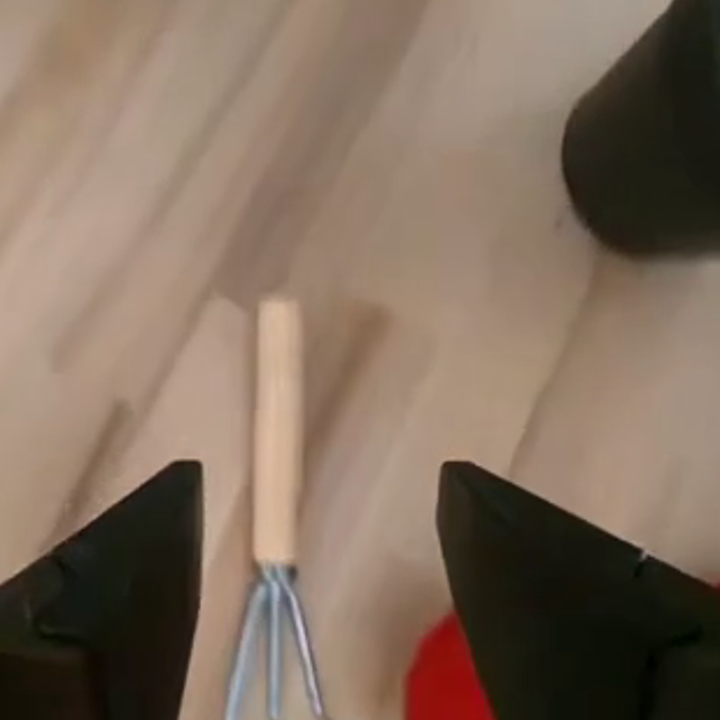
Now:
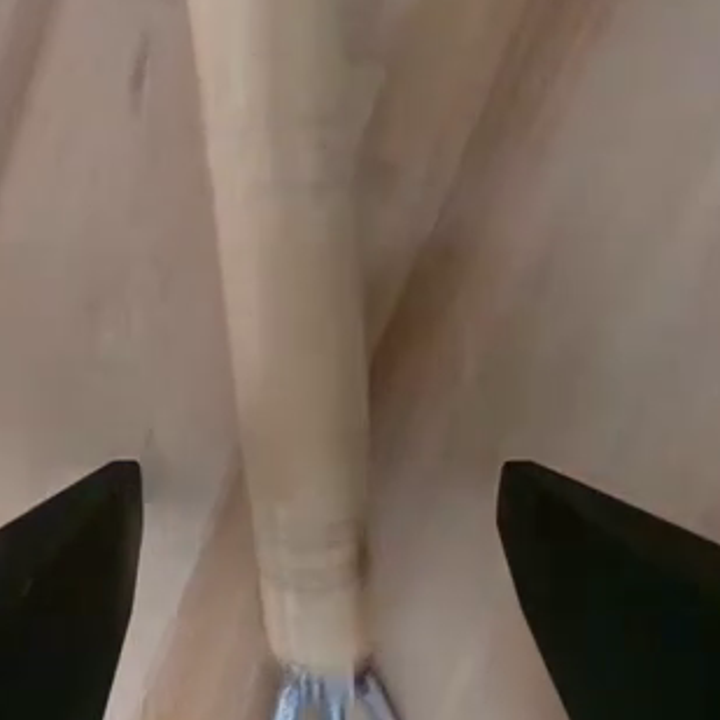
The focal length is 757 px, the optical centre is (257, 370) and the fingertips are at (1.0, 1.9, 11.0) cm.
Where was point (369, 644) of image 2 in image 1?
[298, 553]
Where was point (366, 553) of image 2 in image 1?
[308, 511]
